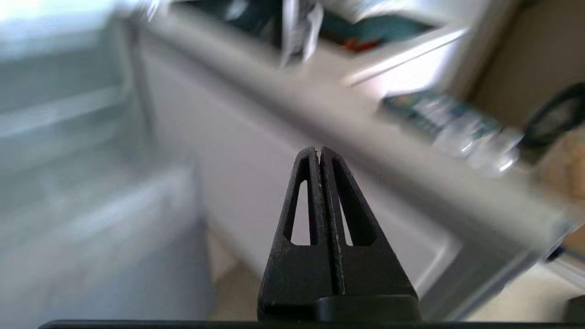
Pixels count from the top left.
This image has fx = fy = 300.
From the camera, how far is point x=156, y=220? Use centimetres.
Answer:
Maybe 53.5 centimetres.
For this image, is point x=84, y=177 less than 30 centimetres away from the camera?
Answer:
No.
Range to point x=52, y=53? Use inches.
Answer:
It's 19.6 inches away.
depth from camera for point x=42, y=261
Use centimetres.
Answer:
Estimated at 40.4 centimetres.
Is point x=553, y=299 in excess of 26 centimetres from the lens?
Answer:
Yes.
